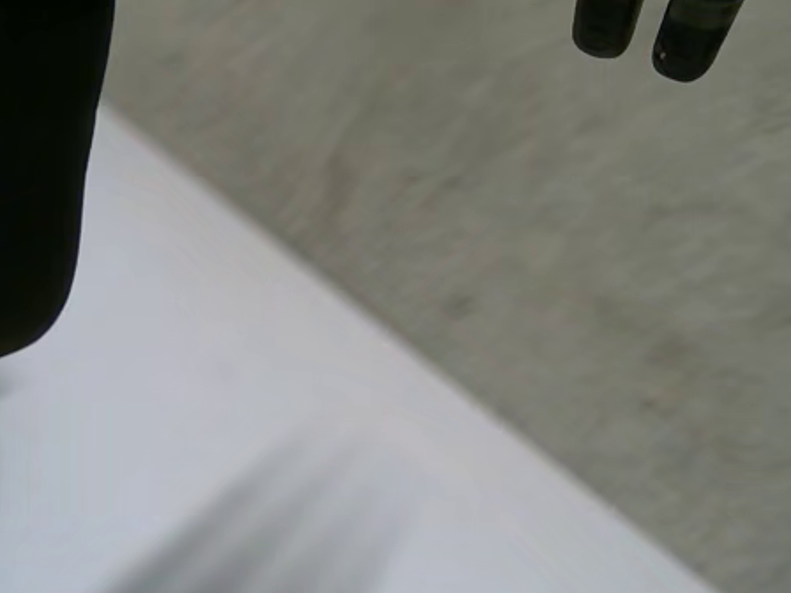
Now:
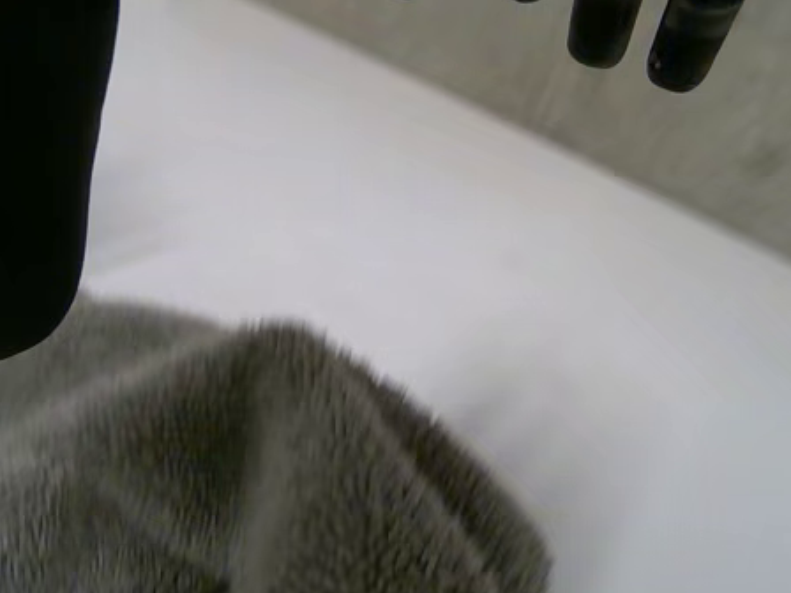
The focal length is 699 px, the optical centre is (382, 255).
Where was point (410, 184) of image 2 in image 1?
[139, 274]
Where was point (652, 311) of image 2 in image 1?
[338, 431]
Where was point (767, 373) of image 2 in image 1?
[421, 496]
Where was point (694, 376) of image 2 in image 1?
[359, 497]
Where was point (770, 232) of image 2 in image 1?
[454, 365]
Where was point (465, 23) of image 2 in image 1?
[229, 123]
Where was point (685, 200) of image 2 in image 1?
[393, 325]
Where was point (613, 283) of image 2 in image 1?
[310, 400]
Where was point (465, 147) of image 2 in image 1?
[204, 242]
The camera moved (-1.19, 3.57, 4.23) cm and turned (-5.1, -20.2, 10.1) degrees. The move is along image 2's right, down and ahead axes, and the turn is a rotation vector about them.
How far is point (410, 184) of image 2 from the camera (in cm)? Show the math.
In image 1: (139, 274)
Lens distortion: small
Without the rotation = (139, 274) rotated by (5.1, 20.2, -10.1) degrees = (395, 231)
Parallax in y = 231 - 184 = 47 px
Pixels from centre = 231 - 255 = -24 px
Depth = (focal length * move down - pixels from centre * move ahead) / parallax = (699 * 3.57 - (-24) * 4.23) / 47 = (2495.43 - (-101.52)) / 47 = 2596.95 / 47 = 55.3 cm
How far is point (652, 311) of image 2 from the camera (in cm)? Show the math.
In image 1: (338, 431)
Lens distortion: small
Without the rotation = (338, 431) rotated by (5.1, 20.2, -10.1) degrees = (615, 355)
Parallax in y = 355 - 311 = 44 px
Pixels from centre = 355 - 255 = 100 px
Depth = (focal length * move down - pixels from centre * move ahead) / parallax = (699 * 3.57 - 100 * 4.23) / 44 = (2495.43 - 423) / 44 = 2072.43 / 44 = 47.1 cm
